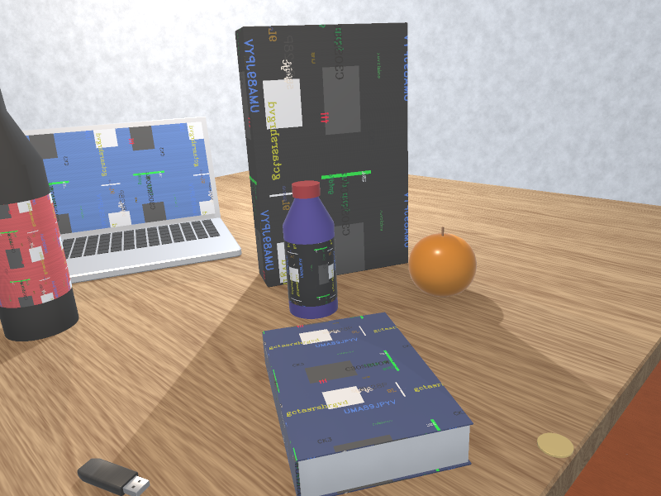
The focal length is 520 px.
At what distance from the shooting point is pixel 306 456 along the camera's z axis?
0.32 m

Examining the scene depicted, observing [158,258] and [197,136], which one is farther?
[197,136]

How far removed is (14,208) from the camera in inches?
20.30

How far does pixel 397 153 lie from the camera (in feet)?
2.19

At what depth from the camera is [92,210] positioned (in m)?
0.89

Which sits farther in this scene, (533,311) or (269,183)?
(269,183)

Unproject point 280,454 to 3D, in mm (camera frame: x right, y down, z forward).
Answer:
(-36, 149, 373)

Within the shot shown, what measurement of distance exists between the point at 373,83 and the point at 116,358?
42.4cm

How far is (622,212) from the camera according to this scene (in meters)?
0.91

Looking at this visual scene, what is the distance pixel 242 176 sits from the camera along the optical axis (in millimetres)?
1397

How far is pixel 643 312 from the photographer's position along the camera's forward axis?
551 mm

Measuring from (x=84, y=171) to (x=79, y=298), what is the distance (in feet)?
0.99

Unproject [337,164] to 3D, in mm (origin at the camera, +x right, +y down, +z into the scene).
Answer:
(9, -105, 645)

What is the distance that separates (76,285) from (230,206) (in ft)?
1.41

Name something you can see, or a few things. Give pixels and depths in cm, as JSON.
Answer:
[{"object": "laptop", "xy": [134, 196], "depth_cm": 90.5}, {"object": "coin", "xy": [555, 445], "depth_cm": 36.5}, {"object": "box", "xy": [328, 135], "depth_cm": 63.1}, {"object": "book", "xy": [360, 407], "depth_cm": 36.5}]

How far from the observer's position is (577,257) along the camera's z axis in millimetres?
711

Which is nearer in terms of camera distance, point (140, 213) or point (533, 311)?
point (533, 311)

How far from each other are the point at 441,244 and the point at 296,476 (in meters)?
0.33
